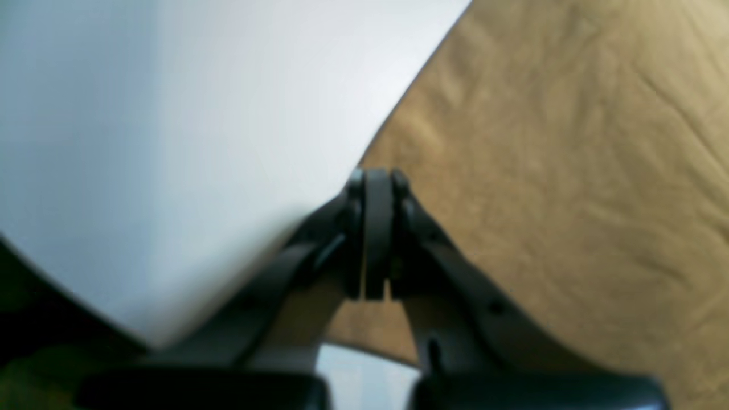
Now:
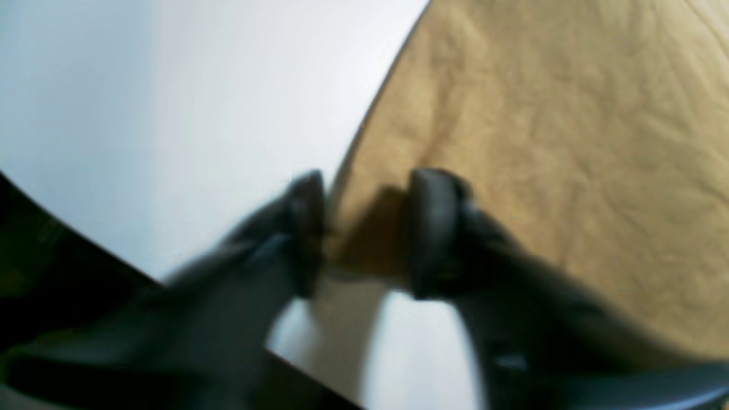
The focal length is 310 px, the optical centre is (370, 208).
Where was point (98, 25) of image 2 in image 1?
[123, 139]
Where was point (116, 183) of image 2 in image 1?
[131, 267]
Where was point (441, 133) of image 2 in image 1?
hidden
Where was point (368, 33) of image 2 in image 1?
[343, 142]
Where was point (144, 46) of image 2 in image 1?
[159, 156]
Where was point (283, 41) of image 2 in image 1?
[273, 149]
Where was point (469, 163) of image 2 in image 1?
hidden
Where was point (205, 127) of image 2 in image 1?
[206, 221]
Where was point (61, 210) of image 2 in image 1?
[84, 291]
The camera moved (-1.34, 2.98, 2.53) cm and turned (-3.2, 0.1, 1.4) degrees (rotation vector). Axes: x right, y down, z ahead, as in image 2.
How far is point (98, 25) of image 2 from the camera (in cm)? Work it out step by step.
Match in image 1: (123, 139)
Lens distortion: small
Corrected for the turn = (123, 139) rotated by (3.2, -0.1, -1.4) degrees = (117, 127)
Parallax in y = 127 - 25 = 102 px
Pixels from centre = 127 - 208 = -81 px
Depth = (focal length · move down - pixels from centre · move ahead) / parallax = (310 · 2.98 - (-81) · 2.53) / 102 = (923.8 - (-204.93)) / 102 = 1128.73 / 102 = 11.1 cm
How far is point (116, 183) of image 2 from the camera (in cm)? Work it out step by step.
Match in image 1: (131, 267)
Lens distortion: small
Corrected for the turn = (131, 267) rotated by (3.2, -0.1, -1.4) degrees = (134, 255)
Parallax in y = 255 - 183 = 72 px
Pixels from centre = 255 - 208 = 47 px
Depth = (focal length · move down - pixels from centre · move ahead) / parallax = (310 · 2.98 - 47 · 2.53) / 72 = (923.8 - 118.91) / 72 = 804.89 / 72 = 11.2 cm
